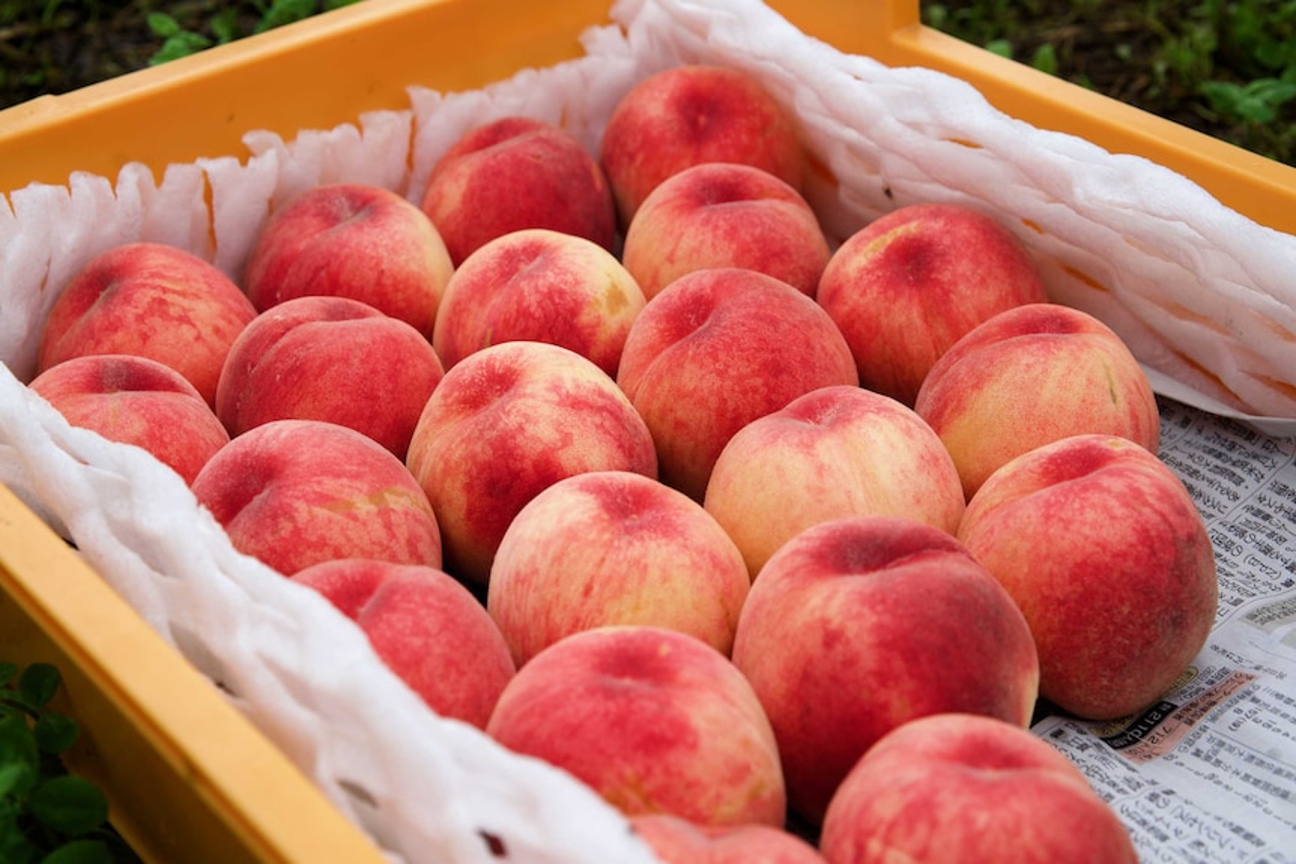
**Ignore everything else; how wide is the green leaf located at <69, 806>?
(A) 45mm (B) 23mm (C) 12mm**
(B) 23mm

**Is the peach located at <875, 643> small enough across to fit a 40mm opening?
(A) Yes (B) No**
(B) No

